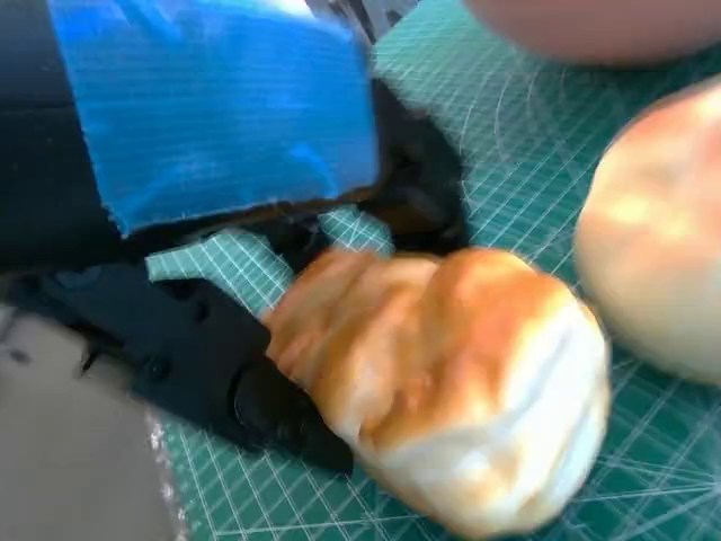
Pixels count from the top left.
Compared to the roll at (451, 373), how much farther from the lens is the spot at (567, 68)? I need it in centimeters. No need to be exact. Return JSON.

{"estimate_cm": 14}

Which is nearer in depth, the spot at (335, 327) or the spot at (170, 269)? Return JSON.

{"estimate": "spot at (335, 327)"}

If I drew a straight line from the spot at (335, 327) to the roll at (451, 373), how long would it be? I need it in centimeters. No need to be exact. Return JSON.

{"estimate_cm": 3}

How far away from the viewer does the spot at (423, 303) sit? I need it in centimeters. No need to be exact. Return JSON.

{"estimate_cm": 9}

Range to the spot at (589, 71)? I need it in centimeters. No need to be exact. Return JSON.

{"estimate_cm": 21}

